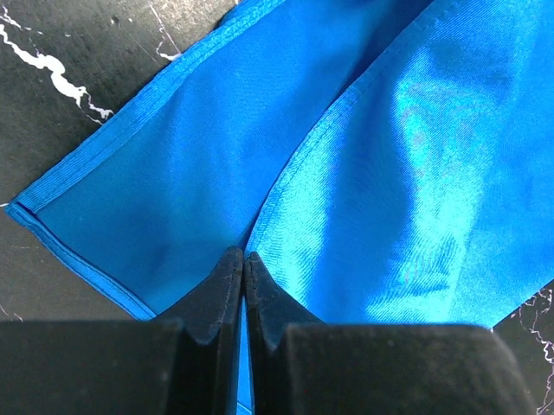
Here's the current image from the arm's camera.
What's the z-distance of the surface at [454, 67] from the camera? Use m. Roughly is fine. roughly 0.15 metres
Can you tell me which is farther away, the surface at [20, 156] or the surface at [299, 159]? the surface at [299, 159]
How far into the scene is the surface at [527, 18], counting from the camera? Use m. Roughly is fine. roughly 0.14 metres
The surface at [448, 144] and the surface at [58, 199]: which one is nearer to the camera? the surface at [58, 199]
In this picture, how far from the camera is the surface at [3, 91]? Use m. Roughly is fine. roughly 0.12 metres
